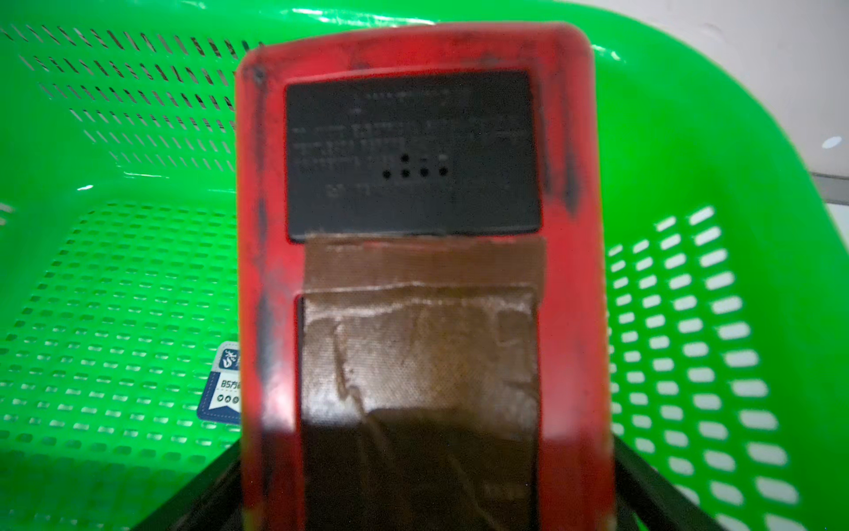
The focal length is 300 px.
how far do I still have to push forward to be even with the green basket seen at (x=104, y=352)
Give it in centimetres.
5.5 centimetres

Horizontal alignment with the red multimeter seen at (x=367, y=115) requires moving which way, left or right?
left

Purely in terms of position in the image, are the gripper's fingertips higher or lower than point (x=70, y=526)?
higher

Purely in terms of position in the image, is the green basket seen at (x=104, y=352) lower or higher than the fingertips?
higher

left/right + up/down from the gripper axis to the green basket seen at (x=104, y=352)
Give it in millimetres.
left 168 millimetres; down 20 millimetres

